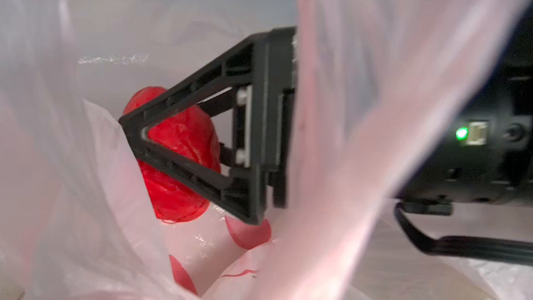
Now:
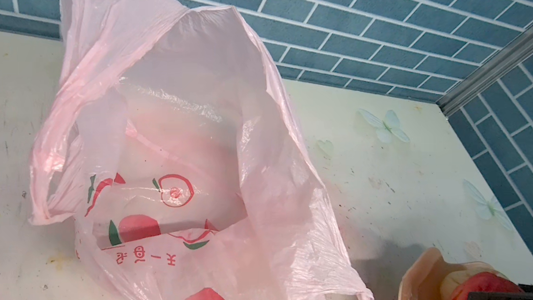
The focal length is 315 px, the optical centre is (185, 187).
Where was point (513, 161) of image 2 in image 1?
hidden
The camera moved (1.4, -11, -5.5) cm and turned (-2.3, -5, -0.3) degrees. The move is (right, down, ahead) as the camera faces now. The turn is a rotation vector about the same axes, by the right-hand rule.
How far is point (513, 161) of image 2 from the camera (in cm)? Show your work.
Match in image 1: hidden, so can't triangulate
Estimated depth ≈ 66.4 cm
